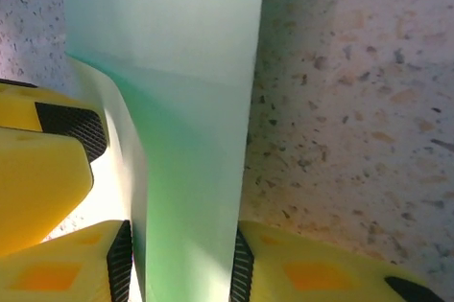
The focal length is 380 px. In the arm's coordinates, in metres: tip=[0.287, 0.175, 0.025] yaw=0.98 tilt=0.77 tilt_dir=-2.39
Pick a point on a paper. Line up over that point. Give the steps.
Paper: pixel (172, 57)
Going straight down, the gripper lands at: (207, 217)
Gap right in the image ≈ -0.017 m
Gap up in the image ≈ 0.042 m
Image right, in the arm's axes = (cos(yaw), sin(yaw)) = (cos(0.98), sin(0.98)) = (0.557, 0.830)
Image up, in the arm's axes = (-sin(yaw), cos(yaw)) = (-0.830, 0.557)
Move = gap right · image right + gap up · image up = -0.017 · (0.557, 0.830) + 0.042 · (-0.830, 0.557) = (-0.044, 0.009) m
Goal = tip + move = (0.287, 0.175) + (-0.044, 0.009) = (0.243, 0.184) m
Distance to move = √((-0.044)² + 0.009²) = 0.045 m
Lined up already (within 0.02 m)? 0.045 ≥ 0.02, so no
